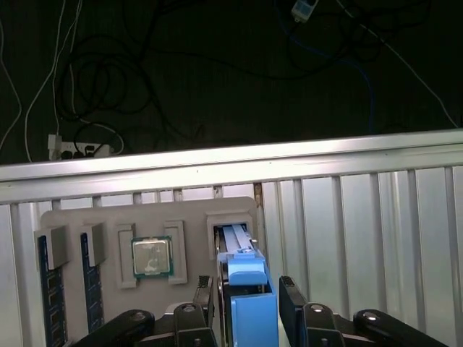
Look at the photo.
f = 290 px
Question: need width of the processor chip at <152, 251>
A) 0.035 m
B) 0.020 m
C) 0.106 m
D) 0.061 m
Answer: A) 0.035 m

